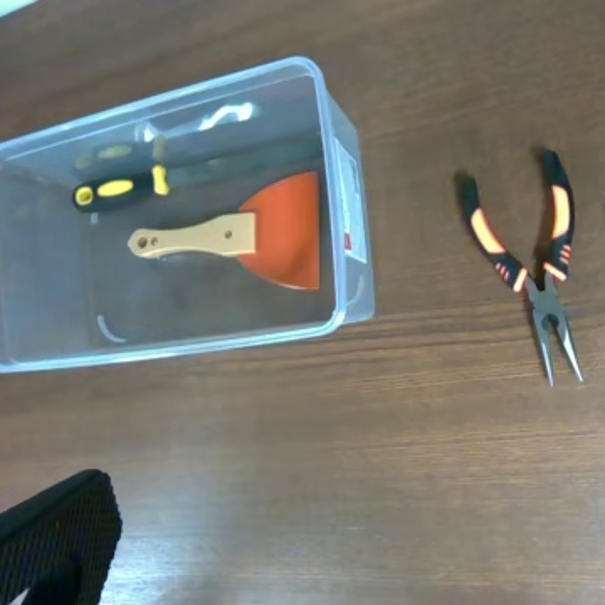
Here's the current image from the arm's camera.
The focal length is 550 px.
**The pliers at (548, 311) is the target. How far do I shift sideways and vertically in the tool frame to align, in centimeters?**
Right: 11.9 centimeters; down: 9.6 centimeters

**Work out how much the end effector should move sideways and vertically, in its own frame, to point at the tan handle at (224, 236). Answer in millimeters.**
Left: 133 millimeters; down: 70 millimeters

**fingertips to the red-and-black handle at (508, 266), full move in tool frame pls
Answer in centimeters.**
Right: 9.1 centimeters; down: 6.9 centimeters; forward: 29.6 centimeters

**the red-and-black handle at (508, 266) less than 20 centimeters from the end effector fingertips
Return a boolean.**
False

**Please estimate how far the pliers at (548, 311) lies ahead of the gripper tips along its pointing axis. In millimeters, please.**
278 millimeters

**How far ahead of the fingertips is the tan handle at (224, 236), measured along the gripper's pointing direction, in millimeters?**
370 millimeters

